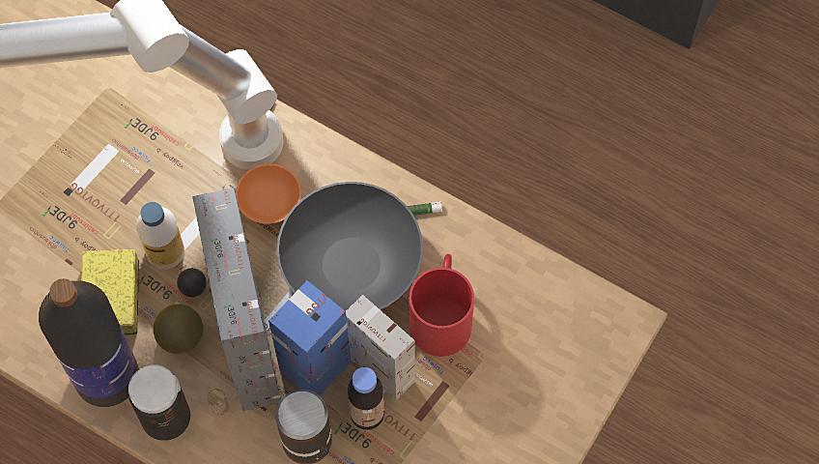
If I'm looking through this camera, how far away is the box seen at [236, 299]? The box seen at [236, 299] sits about 2.02 meters away.
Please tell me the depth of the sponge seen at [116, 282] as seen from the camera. It's 2.28 meters away.
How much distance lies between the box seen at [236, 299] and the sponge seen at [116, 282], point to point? About 0.33 meters, straight-line.
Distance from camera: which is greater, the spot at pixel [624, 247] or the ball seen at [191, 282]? The spot at pixel [624, 247] lies farther out.
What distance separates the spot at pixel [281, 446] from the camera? Approximately 2.23 meters.
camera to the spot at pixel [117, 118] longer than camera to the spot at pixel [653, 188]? No.
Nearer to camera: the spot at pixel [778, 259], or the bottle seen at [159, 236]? Pretty sure it's the bottle seen at [159, 236].
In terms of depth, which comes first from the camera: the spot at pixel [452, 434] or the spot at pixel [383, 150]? Closer: the spot at pixel [452, 434]
